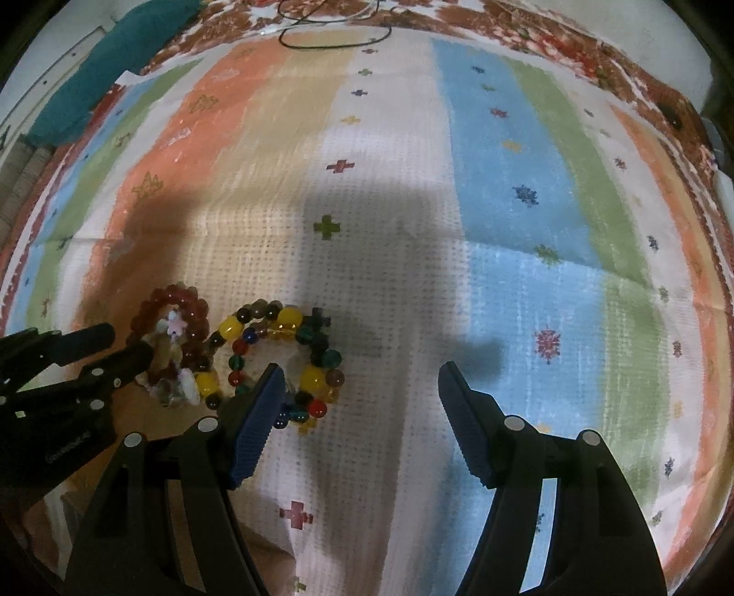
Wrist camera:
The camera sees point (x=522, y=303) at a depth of 6.0 inches.
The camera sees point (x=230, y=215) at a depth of 6.9 inches.
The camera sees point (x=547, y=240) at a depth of 6.6 inches.
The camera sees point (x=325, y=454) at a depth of 5.2 inches.
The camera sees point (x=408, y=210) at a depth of 6.8 inches.
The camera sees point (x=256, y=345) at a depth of 6.0 inches.
